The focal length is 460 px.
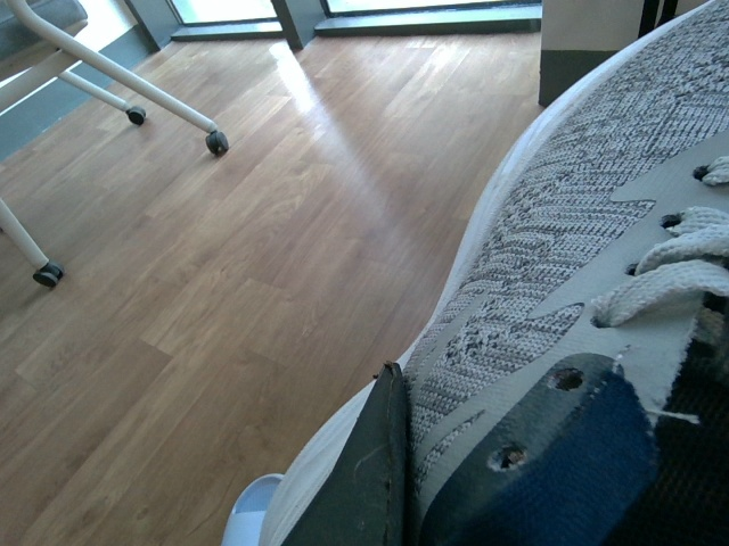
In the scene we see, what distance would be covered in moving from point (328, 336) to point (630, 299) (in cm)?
65.2

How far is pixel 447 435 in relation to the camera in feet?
0.24

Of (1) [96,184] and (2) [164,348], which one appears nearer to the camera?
(2) [164,348]

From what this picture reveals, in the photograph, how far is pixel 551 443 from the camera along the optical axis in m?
0.06

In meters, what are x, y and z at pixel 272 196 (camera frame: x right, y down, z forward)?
(-0.206, -0.188, 1.023)

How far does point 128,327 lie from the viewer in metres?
0.88

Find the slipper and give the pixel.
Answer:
[244, 512]

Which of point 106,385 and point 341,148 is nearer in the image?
point 106,385

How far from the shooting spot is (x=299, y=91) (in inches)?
53.59

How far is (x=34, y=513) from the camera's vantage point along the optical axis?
2.225ft

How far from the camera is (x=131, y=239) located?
108.4 centimetres

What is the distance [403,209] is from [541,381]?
79.8 centimetres

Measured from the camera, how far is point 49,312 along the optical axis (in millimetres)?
991

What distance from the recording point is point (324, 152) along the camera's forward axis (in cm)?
108.2

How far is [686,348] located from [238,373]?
717 millimetres

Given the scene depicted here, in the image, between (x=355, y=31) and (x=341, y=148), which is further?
(x=355, y=31)

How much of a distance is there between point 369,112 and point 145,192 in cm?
63.8

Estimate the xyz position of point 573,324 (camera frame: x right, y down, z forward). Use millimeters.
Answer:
(36, 8, 78)
